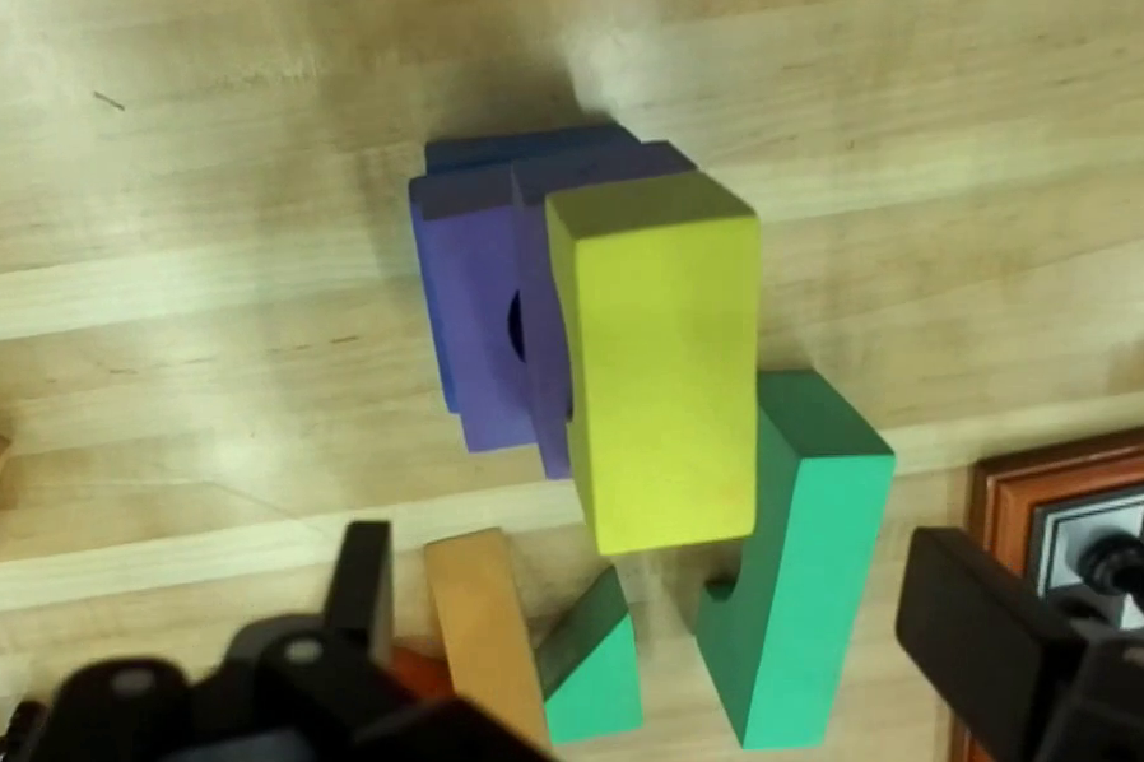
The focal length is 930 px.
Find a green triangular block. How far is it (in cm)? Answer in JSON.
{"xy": [600, 691], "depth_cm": 43.4}
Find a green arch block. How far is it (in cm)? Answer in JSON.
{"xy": [815, 595], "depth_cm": 36.3}
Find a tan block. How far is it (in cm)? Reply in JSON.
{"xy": [484, 619], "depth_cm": 41.8}
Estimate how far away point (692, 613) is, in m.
0.467
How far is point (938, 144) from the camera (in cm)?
35.9
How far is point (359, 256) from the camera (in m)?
0.364
